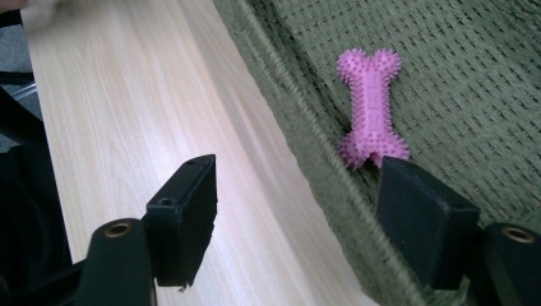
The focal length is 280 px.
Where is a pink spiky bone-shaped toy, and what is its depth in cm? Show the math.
Pixel: (366, 73)
Edge pixels: (365, 54), (374, 162)
Span in pixels = sqrt((374 - 365)**2 + (162 - 54)**2) = 108 px
Real span ~ 10.3 cm
Distance from the camera = focal length * real span / span in pixels = 280 * 10.3 / 108 = 26.7 cm
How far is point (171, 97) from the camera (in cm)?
31.2
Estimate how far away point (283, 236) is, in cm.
25.1
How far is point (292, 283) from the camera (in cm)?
23.9
